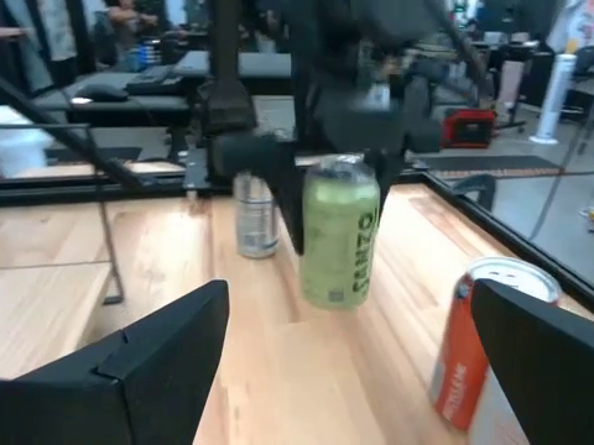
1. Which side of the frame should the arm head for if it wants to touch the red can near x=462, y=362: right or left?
Right.
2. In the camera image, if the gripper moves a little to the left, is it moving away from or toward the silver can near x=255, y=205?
Toward.
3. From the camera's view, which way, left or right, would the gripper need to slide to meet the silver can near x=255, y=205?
Left.
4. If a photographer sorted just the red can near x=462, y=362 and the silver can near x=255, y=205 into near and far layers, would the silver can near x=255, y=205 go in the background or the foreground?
The background.
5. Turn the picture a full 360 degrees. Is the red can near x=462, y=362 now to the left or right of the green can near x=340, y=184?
Right.
